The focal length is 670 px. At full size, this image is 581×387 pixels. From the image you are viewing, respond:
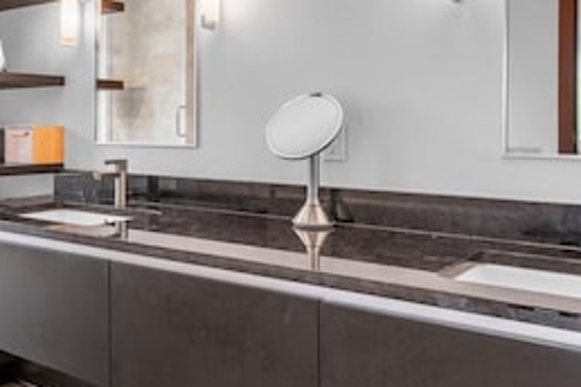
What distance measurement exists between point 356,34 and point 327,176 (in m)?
0.48

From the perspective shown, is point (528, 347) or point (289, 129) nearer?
point (528, 347)

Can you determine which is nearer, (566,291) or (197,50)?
(566,291)

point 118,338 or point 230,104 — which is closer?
point 118,338

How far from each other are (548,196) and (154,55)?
154 cm

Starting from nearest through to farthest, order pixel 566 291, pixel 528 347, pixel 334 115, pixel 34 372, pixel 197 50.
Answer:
pixel 528 347 < pixel 566 291 < pixel 334 115 < pixel 197 50 < pixel 34 372

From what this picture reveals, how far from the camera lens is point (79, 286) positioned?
6.70ft

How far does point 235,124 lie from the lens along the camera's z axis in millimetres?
2510

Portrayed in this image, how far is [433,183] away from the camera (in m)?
2.14

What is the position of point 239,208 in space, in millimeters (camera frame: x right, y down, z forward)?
(-197, 46, 2494)

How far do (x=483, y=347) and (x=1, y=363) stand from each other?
242 cm

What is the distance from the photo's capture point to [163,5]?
265 cm

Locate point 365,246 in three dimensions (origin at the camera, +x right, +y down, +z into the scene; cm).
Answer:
(19, 13, 189)

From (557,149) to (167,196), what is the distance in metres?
1.41

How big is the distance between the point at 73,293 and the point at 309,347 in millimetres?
834

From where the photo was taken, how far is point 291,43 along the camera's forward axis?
2354 millimetres

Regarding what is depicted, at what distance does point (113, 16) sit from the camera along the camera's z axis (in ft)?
9.12

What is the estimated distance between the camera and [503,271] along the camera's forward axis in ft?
5.95

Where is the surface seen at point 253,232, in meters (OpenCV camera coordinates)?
(-0.12, 0.11, 2.08)

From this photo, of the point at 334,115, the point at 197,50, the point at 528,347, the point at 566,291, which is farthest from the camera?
the point at 197,50

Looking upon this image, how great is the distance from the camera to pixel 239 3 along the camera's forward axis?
8.03 feet

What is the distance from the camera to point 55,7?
2996mm

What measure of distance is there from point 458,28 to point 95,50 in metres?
1.58
